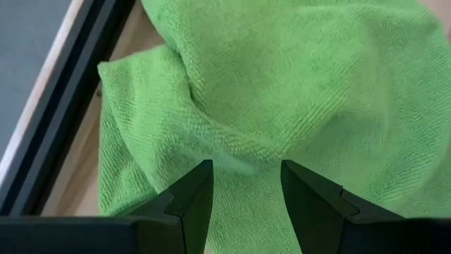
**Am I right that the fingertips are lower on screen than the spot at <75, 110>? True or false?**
True

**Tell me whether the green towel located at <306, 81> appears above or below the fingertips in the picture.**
Above

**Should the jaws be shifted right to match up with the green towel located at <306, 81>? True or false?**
True

